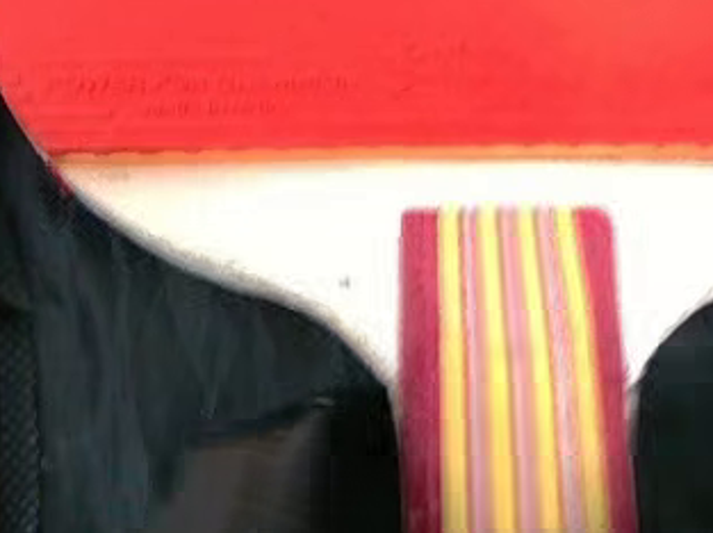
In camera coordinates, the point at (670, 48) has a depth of 0.117 m.
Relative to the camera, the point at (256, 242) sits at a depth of 0.112 m.
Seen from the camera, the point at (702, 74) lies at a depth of 0.115 m.
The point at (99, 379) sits 0.123 m from the camera.
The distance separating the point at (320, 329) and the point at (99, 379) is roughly 0.030 m.
